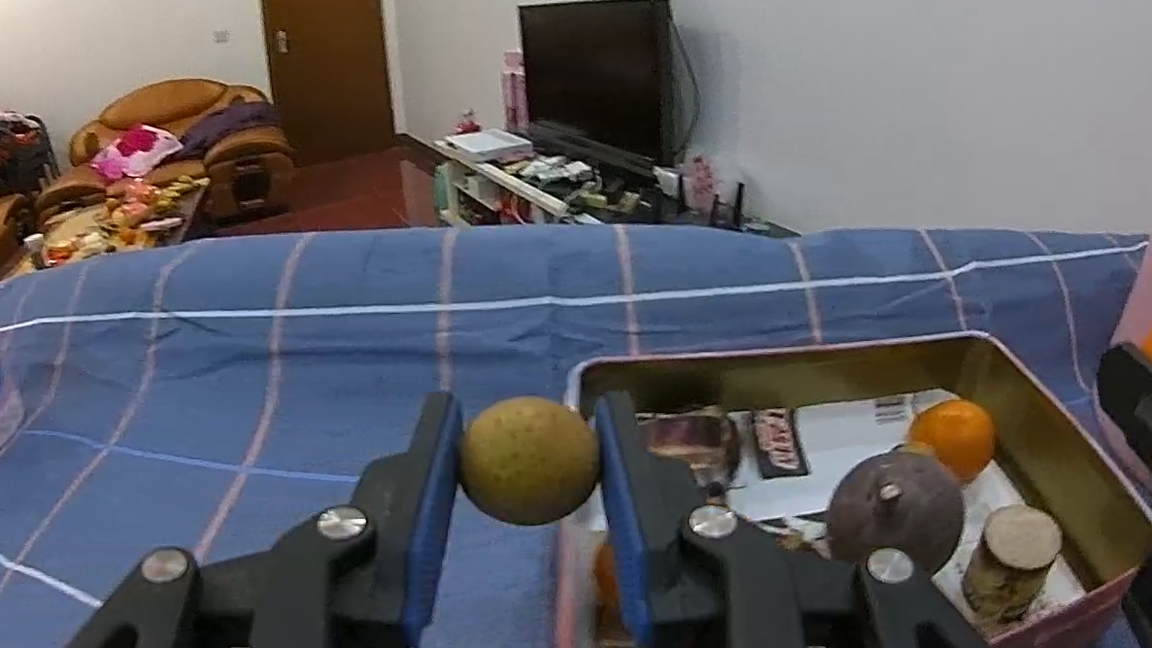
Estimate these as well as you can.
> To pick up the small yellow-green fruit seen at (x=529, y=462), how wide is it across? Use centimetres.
about 2.6 centimetres
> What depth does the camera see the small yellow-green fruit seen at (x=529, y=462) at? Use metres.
about 0.101 metres
